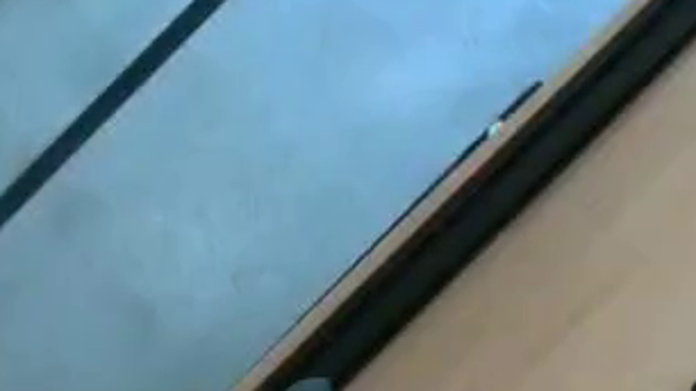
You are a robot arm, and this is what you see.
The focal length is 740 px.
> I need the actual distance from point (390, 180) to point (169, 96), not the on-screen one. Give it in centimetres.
The distance is about 57.8cm.
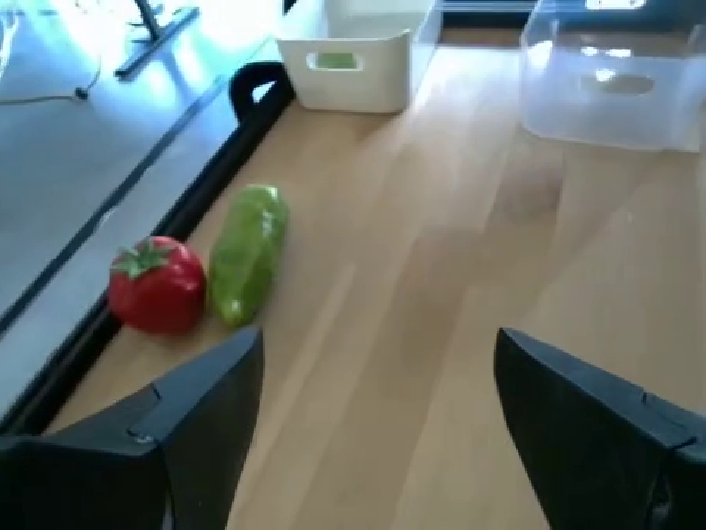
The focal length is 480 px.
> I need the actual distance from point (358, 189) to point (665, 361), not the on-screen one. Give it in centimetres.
The distance is about 25.5cm.
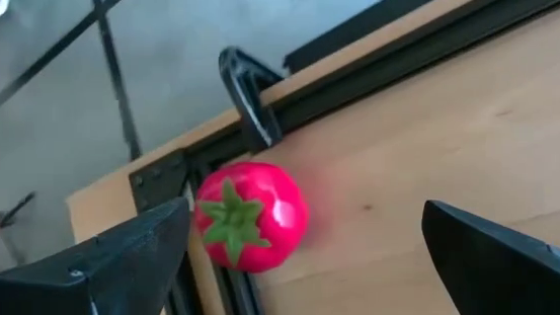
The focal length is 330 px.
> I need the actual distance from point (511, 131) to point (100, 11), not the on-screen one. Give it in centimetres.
The distance is about 195.9cm.
